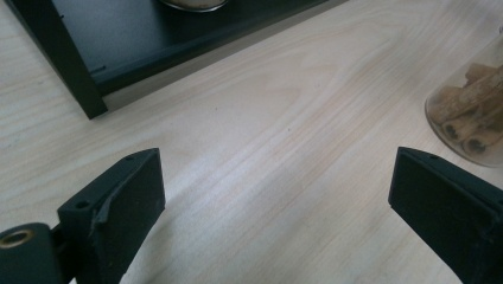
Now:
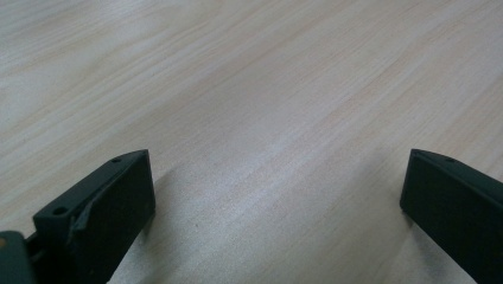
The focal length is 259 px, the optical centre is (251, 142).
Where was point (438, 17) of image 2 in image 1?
[357, 255]
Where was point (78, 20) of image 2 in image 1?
out of view
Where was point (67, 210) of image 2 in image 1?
on the gripper
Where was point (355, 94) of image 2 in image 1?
out of view
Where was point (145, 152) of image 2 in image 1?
on the gripper
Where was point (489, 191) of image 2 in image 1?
on the gripper
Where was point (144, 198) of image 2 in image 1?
on the gripper
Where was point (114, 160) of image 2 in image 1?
on the gripper
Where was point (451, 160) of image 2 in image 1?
on the gripper
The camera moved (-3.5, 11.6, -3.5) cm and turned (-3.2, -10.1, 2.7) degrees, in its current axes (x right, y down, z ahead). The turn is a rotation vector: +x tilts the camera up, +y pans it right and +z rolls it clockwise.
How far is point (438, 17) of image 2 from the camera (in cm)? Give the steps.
Match in image 1: (357, 255)
Lens distortion: small
With the camera's turn undone = (357, 255) rotated by (3.2, 10.1, -2.7) degrees = (417, 241)
Parallax in y = 241 - 17 = 224 px
Pixels from centre = 241 - 142 = 99 px
Depth = (focal length * move down - pixels from centre * move ahead) / parallax = (259 * 11.6 - 99 * (-3.5)) / 224 = (3004.4 - (-346.5)) / 224 = 3350.9 / 224 = 15.0 cm
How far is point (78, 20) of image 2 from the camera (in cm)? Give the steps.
Match in image 1: out of view, so can't triangulate
Estimated depth ≈ 14.7 cm
